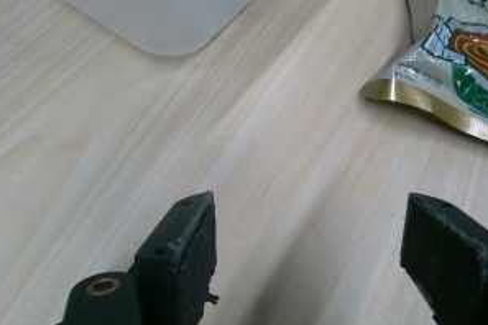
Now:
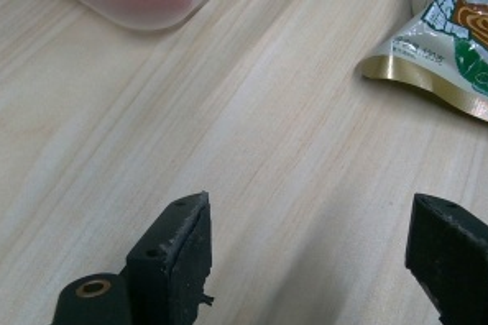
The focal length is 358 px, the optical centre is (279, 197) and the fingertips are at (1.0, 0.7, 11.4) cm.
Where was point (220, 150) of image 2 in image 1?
[237, 164]
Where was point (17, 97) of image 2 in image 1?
[54, 115]
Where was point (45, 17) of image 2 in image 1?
[79, 43]
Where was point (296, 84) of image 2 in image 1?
[306, 105]
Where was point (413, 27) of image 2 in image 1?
[413, 53]
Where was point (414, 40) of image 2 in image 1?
[415, 65]
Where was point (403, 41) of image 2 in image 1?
[404, 66]
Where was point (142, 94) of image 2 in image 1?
[165, 113]
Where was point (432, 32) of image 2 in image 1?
[431, 58]
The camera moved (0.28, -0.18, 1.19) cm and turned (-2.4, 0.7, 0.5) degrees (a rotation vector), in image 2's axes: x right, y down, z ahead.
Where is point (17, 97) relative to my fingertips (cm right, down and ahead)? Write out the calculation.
Match in image 1: (54, 115)
Lens distortion: small
Without the rotation = (54, 115) rotated by (2.4, -0.7, -0.5) degrees = (45, 100)
Shift in x = 45 - 17 = 28 px
Pixels from centre = 45 - 279 = -234 px
Depth = (focal length × move right - pixels from centre × move ahead) / shift = (358 × 0.28 - (-234) × 1.19) / 28 = (100.24 - (-278.46)) / 28 = 378.7 / 28 = 13.5 cm
Right of the camera = (x - centre x) × depth / focal length = (17 - 279) × 13.5 / 358 = -9.9 cm
Down from the camera = (y - centre y) × depth / focal length = (97 - 197) × 13.5 / 358 = -3.8 cm
From the fingertips = (right, down, depth) - fingertips = (-9.9, -3.8, 13.5) - (1.0, 0.7, 11.4) = (-10.9, -4.5, 2.1) cm
Between the fingers? no
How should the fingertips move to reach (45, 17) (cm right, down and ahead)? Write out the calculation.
Match in image 1: (79, 43)
Lens distortion: small
Without the rotation = (79, 43) rotated by (2.4, -0.7, -0.5) degrees = (68, 26)
Shift in x = 68 - 45 = 23 px
Pixels from centre = 68 - 279 = -211 px
Depth = (focal length × move right - pixels from centre × move ahead) / shift = (358 × 0.28 - (-211) × 1.19) / 23 = (100.24 - (-251.09)) / 23 = 351.33 / 23 = 15.3 cm
Right of the camera = (x - centre x) × depth / focal length = (45 - 279) × 15.3 / 358 = -10.0 cm
Down from the camera = (y - centre y) × depth / focal length = (17 - 197) × 15.3 / 358 = -7.7 cm
From the fingertips = (right, down, depth) - fingertips = (-10.0, -7.7, 15.3) - (1.0, 0.7, 11.4) = (-11.0, -8.4, 3.9) cm
Between the fingers? no
